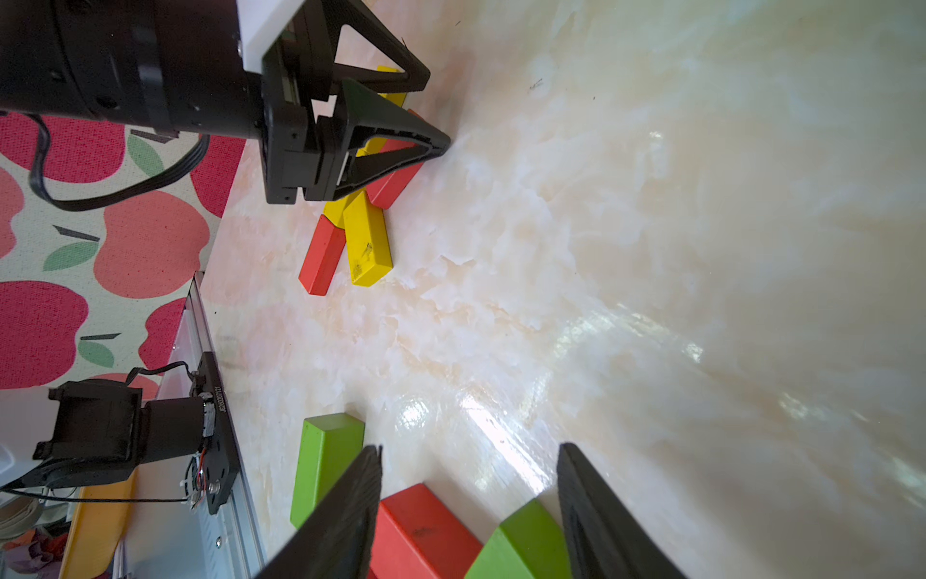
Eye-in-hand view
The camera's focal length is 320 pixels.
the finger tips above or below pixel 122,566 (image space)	above
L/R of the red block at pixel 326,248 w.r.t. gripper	left
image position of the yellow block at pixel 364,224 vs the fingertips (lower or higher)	higher
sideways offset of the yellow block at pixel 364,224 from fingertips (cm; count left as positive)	7.4
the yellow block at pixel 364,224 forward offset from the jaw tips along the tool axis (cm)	16.1
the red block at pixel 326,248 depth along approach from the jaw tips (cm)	18.5
